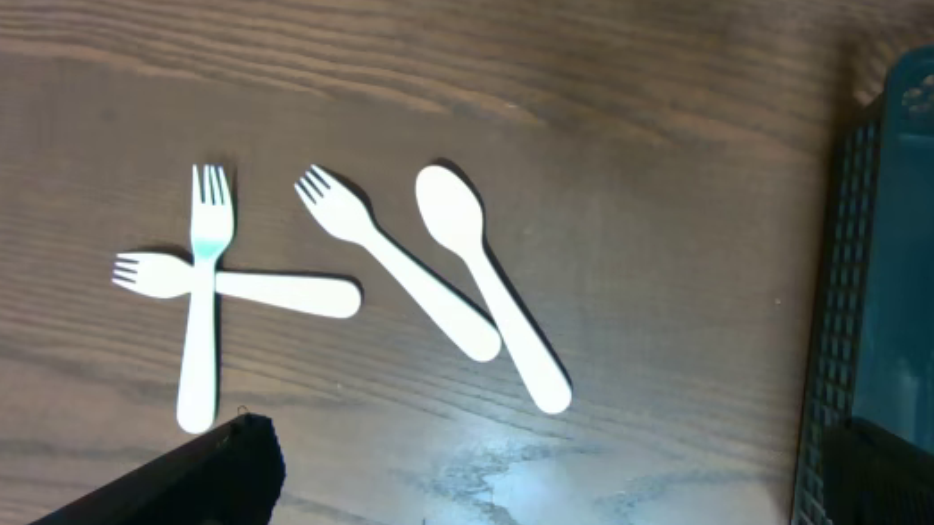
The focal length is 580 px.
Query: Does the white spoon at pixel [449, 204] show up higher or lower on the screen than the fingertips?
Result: higher
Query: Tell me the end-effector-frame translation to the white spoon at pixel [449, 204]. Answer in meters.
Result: left: 0.055 m, down: 0.060 m and forward: 0.249 m
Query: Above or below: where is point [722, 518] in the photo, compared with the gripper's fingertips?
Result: below
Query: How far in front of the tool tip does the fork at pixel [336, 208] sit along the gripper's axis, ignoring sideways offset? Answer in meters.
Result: 0.251 m
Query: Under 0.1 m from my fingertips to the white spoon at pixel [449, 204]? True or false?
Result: false
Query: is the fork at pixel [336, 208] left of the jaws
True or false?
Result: true
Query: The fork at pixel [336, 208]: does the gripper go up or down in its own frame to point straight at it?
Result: down
